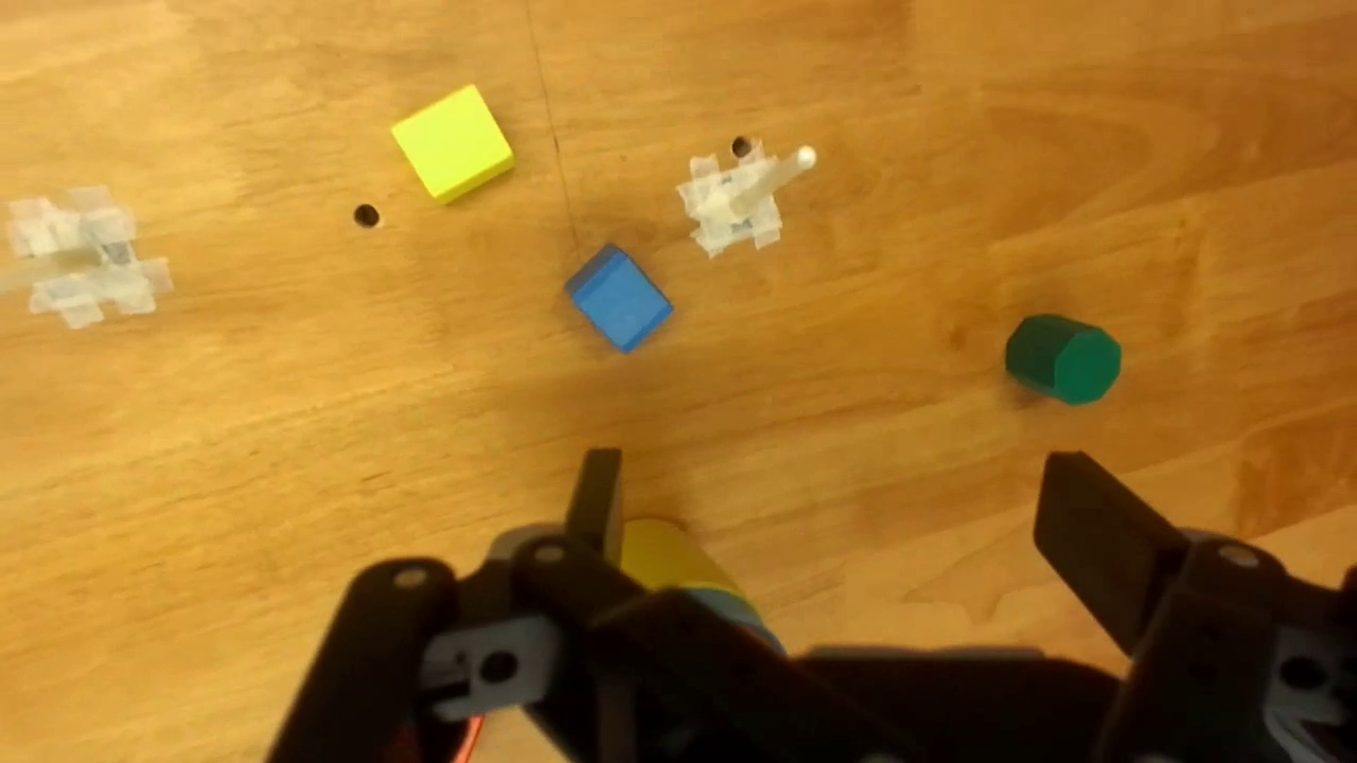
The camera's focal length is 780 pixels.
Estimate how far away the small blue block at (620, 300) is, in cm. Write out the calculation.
Actual size ≈ 3.9 cm
Endpoints: (587, 263), (650, 333)
Apparent size = sqrt((650 - 587)^2 + (333 - 263)^2) = 94 px
Depth = focal length * actual size / apparent size = 780 * 3.9 / 94 = 32.4 cm
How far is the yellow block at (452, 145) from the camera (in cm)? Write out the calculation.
Actual size ≈ 3.4 cm
Endpoints: (414, 168), (495, 122)
Apparent size = sqrt((495 - 414)^2 + (168 - 122)^2) = 93 px
Depth = focal length * actual size / apparent size = 780 * 3.4 / 93 = 28.5 cm
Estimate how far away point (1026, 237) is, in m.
0.39
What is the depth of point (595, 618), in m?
0.10
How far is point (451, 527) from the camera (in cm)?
35.7
